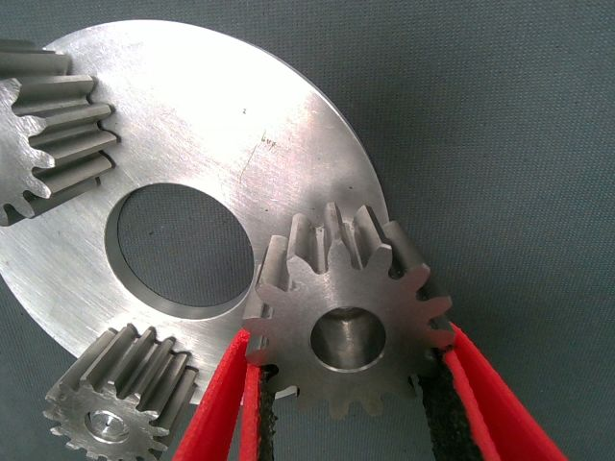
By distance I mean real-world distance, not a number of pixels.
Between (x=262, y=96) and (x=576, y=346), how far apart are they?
5.32 inches

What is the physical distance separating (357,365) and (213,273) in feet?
0.220

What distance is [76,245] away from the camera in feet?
0.389

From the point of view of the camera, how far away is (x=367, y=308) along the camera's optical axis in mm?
70

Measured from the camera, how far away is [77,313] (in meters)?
0.130

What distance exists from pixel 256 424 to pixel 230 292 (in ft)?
0.225

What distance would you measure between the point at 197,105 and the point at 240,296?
63 mm

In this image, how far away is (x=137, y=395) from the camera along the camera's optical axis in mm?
110

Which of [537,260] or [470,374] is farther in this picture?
[537,260]

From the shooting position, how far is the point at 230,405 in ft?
0.236

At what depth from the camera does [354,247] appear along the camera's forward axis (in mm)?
76

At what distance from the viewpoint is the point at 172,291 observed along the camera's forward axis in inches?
5.16

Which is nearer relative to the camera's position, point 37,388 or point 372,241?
point 372,241

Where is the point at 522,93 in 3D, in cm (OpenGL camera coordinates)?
(5.6, 3.8, -9.7)

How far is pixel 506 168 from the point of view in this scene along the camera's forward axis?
10.6cm

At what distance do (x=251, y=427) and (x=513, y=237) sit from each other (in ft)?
0.313

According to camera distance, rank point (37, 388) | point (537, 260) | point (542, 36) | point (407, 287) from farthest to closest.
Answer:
1. point (37, 388)
2. point (537, 260)
3. point (542, 36)
4. point (407, 287)

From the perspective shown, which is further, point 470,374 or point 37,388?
point 37,388

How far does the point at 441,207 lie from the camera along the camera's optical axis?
112 millimetres

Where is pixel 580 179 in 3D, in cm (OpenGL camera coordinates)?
(7.8, 1.7, -10.6)

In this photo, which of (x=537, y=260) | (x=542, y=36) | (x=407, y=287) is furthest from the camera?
(x=537, y=260)

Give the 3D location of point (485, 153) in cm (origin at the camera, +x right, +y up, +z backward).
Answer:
(5.0, 2.4, -10.4)
